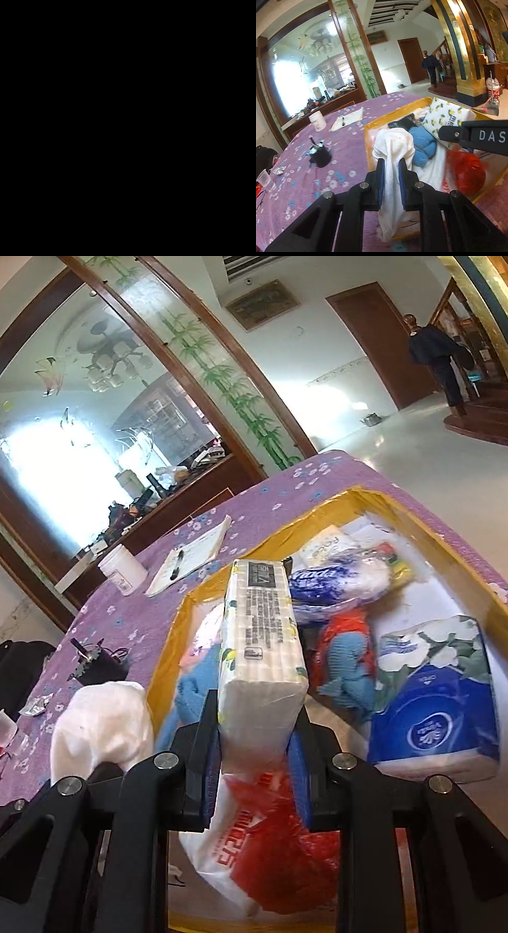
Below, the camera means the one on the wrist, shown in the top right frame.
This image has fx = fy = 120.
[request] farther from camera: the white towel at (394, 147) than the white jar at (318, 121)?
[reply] no
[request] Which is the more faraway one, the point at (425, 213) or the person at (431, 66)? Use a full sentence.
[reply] Between the person at (431, 66) and the point at (425, 213), the one that lies farther from the camera is the person at (431, 66).
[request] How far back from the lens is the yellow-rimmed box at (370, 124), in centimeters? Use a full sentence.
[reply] The yellow-rimmed box at (370, 124) has a depth from the camera of 36.2 centimeters.
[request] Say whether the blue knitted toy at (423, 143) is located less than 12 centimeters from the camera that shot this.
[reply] no
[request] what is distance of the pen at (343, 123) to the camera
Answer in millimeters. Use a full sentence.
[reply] In camera coordinates, the pen at (343, 123) has a depth of 591 millimeters.
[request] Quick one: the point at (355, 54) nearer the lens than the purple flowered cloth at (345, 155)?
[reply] no
